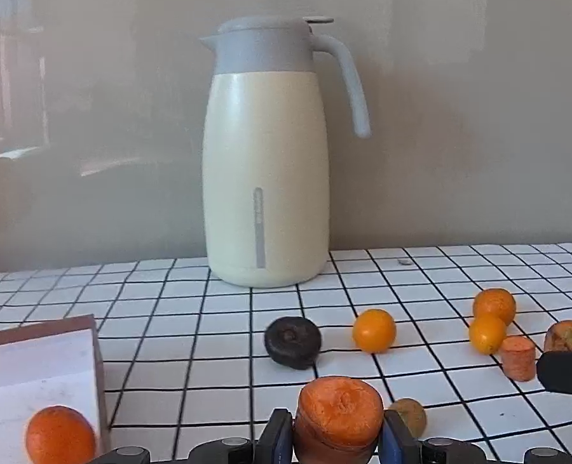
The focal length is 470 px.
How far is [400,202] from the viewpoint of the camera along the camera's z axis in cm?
60.0

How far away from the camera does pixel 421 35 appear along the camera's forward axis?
21.56 inches

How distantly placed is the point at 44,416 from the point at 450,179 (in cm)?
53.5

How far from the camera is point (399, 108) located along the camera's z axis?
571 millimetres

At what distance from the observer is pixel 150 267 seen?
55.0 cm

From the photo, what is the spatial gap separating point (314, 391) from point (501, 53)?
0.58m

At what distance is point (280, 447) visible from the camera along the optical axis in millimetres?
107

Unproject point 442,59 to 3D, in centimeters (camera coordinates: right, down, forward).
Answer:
(19.1, -22.6, 55.7)

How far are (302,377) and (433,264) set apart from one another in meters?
0.27

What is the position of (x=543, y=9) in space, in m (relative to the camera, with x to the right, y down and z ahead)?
(0.339, -0.325, 0.538)

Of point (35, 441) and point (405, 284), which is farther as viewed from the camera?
point (405, 284)

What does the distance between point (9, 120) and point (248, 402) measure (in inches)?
19.60

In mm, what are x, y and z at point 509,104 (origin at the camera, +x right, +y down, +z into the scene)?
(291, -181, 573)

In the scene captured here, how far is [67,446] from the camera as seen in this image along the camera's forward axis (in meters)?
0.22

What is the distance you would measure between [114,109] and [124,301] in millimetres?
246

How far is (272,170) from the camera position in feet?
1.47

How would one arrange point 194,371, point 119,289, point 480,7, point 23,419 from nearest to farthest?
point 23,419
point 194,371
point 119,289
point 480,7

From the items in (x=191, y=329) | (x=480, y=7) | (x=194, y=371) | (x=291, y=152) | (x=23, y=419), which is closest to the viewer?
(x=23, y=419)

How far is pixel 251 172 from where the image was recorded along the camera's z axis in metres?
0.45

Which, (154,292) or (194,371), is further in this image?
(154,292)

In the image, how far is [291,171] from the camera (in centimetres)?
45.5

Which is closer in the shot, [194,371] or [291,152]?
[194,371]

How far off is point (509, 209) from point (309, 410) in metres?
0.57
